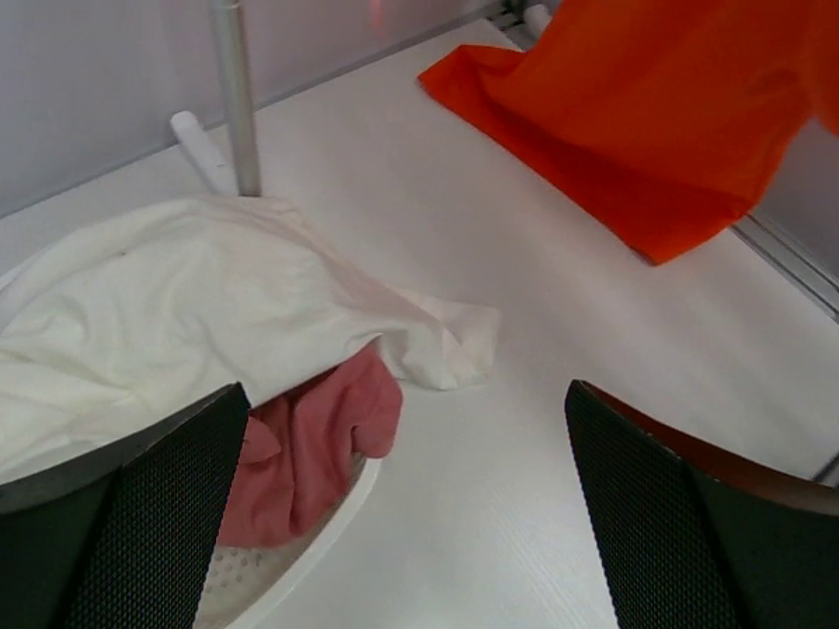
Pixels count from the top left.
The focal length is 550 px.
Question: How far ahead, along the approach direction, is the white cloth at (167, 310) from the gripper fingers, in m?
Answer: 0.185 m

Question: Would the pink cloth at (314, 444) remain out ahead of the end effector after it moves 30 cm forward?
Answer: No

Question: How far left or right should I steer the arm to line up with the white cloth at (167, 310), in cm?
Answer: Left by 17.6 cm

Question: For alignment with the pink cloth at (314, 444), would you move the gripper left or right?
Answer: Left

